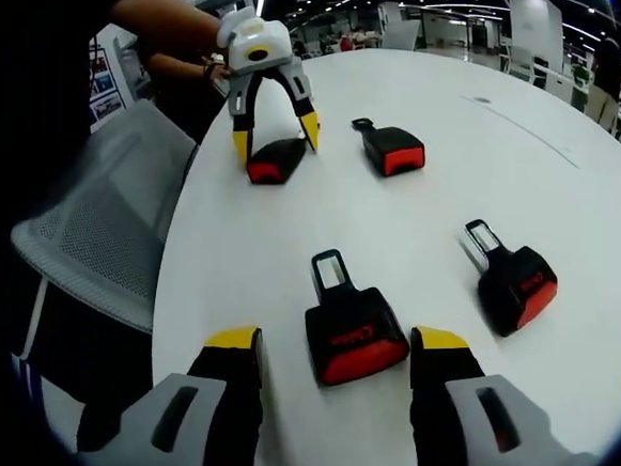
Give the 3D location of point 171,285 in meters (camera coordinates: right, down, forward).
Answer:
(-0.142, 0.054, 0.194)

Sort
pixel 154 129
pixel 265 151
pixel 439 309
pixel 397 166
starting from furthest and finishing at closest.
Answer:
pixel 154 129 > pixel 265 151 > pixel 397 166 > pixel 439 309

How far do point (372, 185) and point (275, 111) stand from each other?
15.18 inches

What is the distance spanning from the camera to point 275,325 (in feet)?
0.47

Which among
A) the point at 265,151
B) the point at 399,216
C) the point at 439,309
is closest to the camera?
the point at 439,309

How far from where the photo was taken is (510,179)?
17.0cm

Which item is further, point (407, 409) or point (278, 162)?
point (278, 162)

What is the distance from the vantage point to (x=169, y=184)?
1.205 feet

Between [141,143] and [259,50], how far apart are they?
29.9cm

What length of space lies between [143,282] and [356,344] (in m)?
0.25

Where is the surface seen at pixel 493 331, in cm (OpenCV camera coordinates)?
(11.3, 6.4, 9.7)

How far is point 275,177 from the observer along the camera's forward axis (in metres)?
0.24

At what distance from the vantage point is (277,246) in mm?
192

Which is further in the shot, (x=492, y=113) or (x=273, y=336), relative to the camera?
(x=492, y=113)

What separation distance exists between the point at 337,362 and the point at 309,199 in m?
0.16

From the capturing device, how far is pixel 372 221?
18.3 centimetres

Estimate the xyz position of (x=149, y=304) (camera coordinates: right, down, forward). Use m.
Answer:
(-0.180, 0.078, 0.194)

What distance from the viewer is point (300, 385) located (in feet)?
0.37

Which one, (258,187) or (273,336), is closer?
(273,336)

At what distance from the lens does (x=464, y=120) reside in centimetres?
27.0

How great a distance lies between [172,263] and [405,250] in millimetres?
233

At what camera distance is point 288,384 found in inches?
4.54

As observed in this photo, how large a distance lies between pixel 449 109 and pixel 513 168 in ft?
0.64
